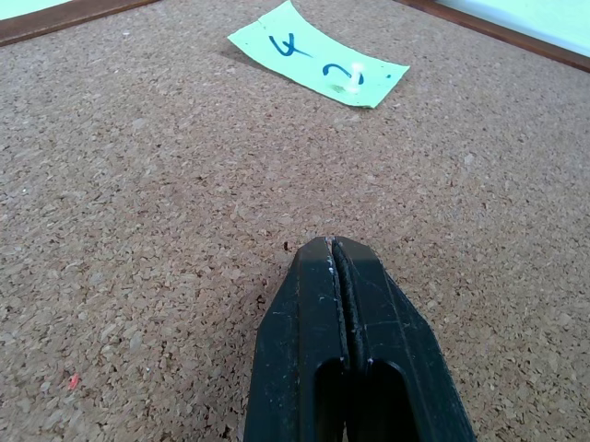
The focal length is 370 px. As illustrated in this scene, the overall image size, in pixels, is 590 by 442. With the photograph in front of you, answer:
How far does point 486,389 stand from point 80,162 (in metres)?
0.142

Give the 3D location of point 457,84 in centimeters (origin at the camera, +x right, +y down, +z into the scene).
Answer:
(8.6, -7.3, 19.0)

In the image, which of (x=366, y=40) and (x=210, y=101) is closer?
(x=210, y=101)

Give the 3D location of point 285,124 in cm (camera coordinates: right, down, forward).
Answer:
(-0.4, -4.0, 14.9)

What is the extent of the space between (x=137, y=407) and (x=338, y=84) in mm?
154

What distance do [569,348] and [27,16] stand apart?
0.255 m

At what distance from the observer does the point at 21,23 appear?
165 millimetres

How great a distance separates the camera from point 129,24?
186 mm

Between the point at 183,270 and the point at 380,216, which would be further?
the point at 380,216

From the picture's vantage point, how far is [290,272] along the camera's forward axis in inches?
3.53

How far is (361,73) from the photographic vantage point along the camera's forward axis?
0.602 ft

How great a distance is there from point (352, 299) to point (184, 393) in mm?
46

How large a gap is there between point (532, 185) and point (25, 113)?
201 mm

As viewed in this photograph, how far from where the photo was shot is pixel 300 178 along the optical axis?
131 mm

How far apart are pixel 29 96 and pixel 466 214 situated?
0.174 m

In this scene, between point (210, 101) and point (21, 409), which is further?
point (210, 101)

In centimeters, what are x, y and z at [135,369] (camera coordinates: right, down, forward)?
(-3.8, 3.5, 8.5)

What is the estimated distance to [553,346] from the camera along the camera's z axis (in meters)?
0.103

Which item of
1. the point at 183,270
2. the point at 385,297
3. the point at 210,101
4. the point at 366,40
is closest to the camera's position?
the point at 385,297

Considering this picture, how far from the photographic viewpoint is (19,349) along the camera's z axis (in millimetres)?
84

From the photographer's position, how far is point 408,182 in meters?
0.138

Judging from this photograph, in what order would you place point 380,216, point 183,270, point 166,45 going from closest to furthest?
point 183,270 < point 380,216 < point 166,45

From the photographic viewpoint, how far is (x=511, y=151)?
0.159 metres
